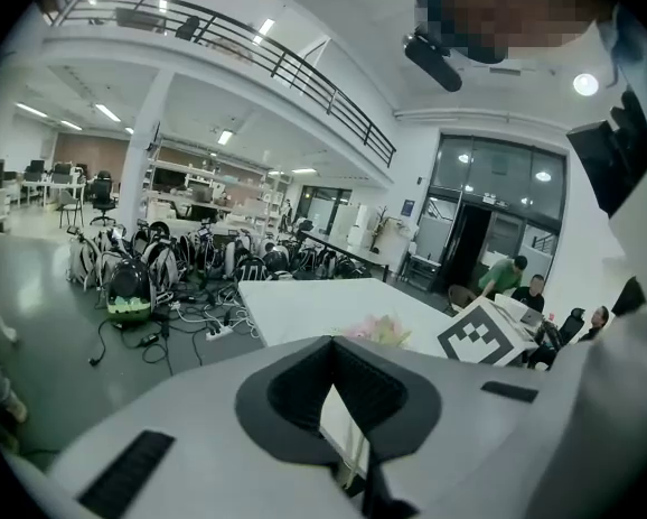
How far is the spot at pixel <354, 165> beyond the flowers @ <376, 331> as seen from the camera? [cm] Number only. 320
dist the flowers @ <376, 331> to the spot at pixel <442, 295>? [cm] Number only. 445
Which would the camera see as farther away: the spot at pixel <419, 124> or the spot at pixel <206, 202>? spot at pixel <419, 124>
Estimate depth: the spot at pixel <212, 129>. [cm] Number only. 297
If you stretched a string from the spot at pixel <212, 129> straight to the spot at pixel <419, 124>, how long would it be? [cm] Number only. 546
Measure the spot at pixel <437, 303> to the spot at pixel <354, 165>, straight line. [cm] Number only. 358
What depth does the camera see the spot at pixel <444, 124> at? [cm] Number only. 313
